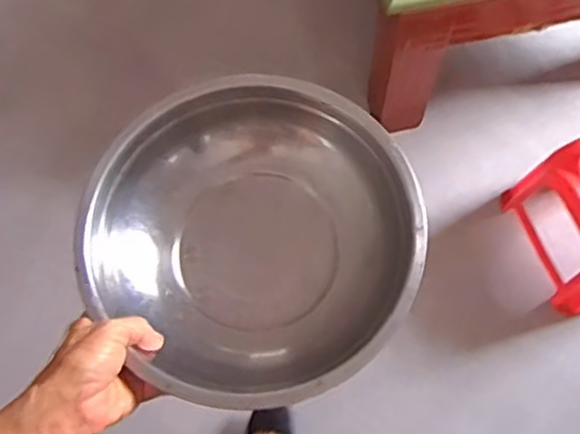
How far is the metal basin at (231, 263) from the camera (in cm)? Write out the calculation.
Opposite edges: (75, 236), (429, 236)
Actual span ≈ 29.1 cm
Span in the image = 429 − 75 = 354 px
Focal length ≈ 660 px
Distance from the camera = focal length × actual span ÷ span in the image = 660 × 29.1 ÷ 354 = 54.3 cm
